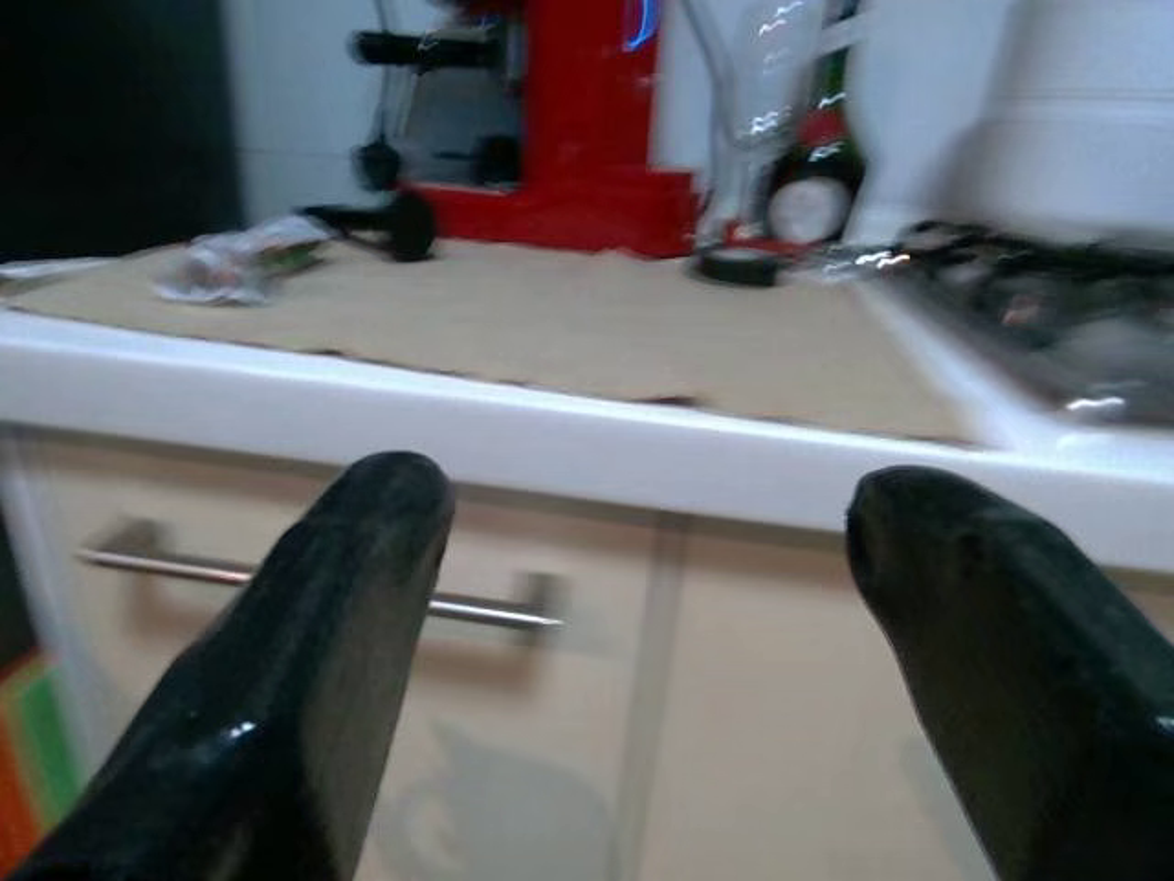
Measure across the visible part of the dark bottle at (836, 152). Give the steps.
Actual size ≈ 6.7 cm
Edges: (796, 138), (865, 163)
Size in the image = √((865 - 796)² + (163 - 138)²) = 73 px
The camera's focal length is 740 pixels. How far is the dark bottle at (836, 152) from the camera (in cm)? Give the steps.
Distance = focal length · actual size / size in the image = 740 · 6.7 / 73 = 67.9 cm
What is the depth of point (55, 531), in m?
0.335
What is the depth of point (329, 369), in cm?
28.6
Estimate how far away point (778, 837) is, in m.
0.350
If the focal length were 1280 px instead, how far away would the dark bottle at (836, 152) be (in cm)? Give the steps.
Distance = focal length · actual size / size in the image = 1280 · 6.7 / 73 = 117.5 cm
